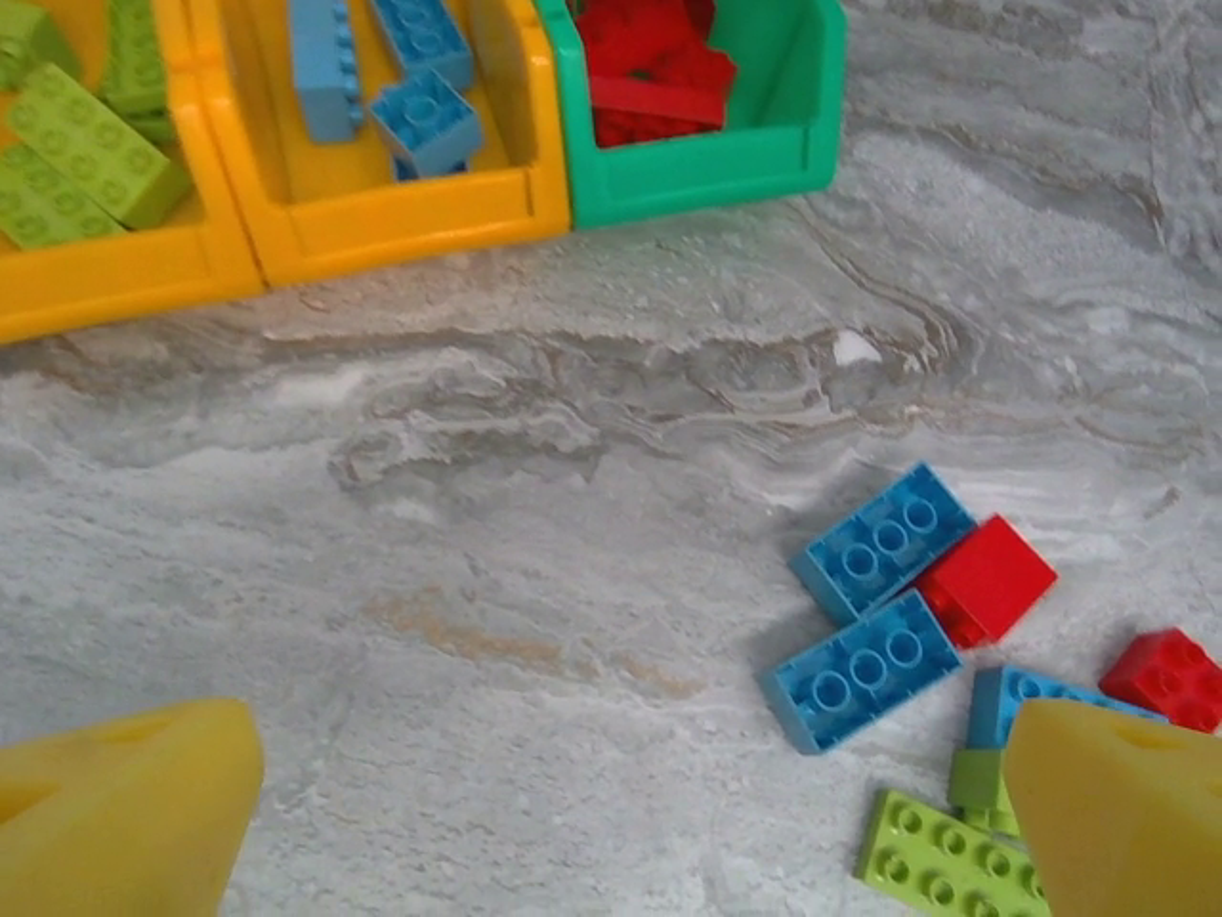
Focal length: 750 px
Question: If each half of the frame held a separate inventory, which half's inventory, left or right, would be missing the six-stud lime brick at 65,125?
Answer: Right

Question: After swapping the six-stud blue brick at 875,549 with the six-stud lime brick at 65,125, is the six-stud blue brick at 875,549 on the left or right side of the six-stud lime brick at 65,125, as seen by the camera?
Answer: Left

